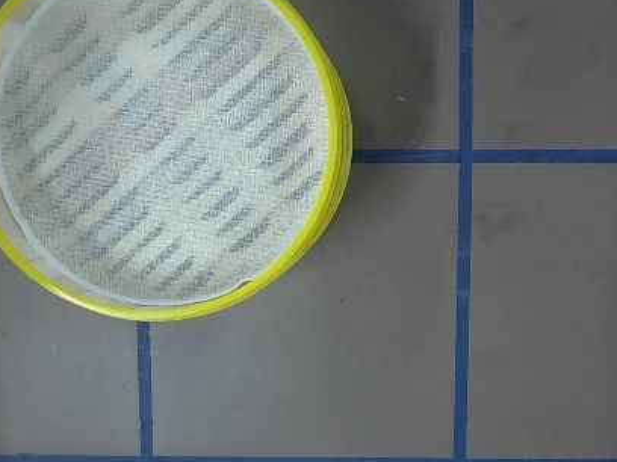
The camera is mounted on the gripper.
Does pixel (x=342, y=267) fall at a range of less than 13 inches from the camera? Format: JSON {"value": false}
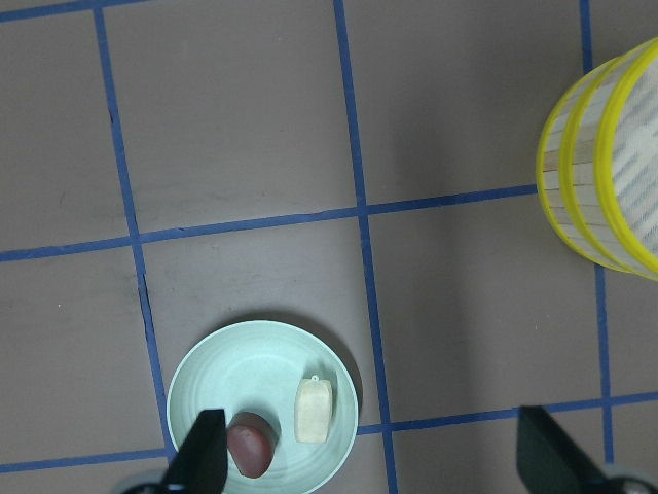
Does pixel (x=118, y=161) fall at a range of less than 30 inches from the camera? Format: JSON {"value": true}
